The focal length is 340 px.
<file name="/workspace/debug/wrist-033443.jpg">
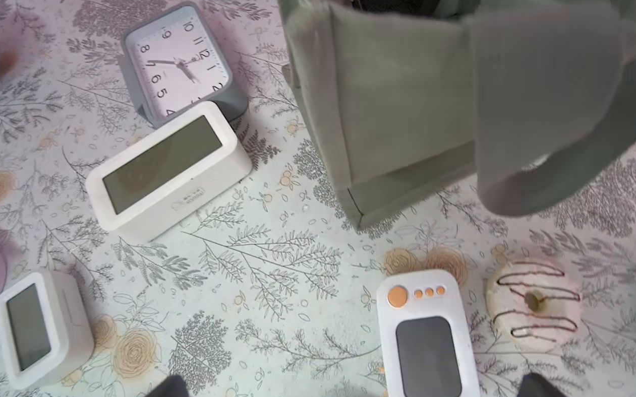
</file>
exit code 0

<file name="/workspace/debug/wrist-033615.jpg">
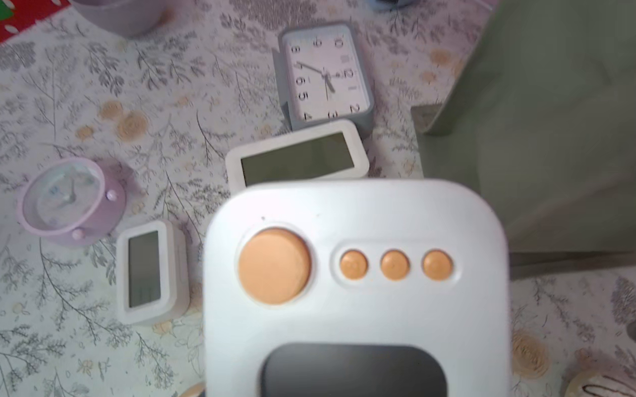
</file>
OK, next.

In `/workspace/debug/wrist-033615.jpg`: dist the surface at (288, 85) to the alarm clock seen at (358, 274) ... 357 mm.
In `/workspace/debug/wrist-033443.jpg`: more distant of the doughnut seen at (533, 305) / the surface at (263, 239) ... The surface at (263, 239).
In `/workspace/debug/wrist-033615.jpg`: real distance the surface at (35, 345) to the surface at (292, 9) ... 483 mm.
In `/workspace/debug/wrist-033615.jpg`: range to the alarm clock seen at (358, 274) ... 67 mm.
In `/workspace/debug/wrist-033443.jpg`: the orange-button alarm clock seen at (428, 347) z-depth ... 246 mm.
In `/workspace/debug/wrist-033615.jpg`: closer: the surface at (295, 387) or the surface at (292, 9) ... The surface at (295, 387).
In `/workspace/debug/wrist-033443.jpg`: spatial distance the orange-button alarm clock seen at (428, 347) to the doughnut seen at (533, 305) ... 92 mm.
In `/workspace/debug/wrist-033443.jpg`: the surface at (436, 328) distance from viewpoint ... 249 mm.
